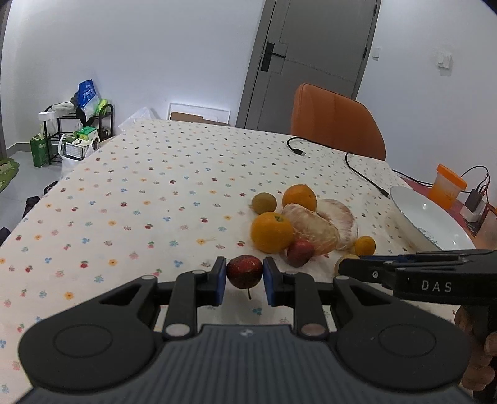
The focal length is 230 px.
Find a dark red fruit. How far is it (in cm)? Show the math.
Position in the image: (244, 269)
Edge pixels: (244, 254), (244, 288)
Size in the image = 288 - 254 = 34 px
True size ≈ 2.2 cm
Distance from the camera = focal length · true size / size in the image = 230 · 2.2 / 34 = 14.9 cm
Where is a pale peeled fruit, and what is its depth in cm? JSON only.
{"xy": [309, 226], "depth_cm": 21.8}
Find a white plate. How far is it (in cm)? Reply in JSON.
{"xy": [423, 222], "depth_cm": 33.9}
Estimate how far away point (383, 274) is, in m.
0.127
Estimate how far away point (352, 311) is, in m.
0.065
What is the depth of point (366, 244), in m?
0.224
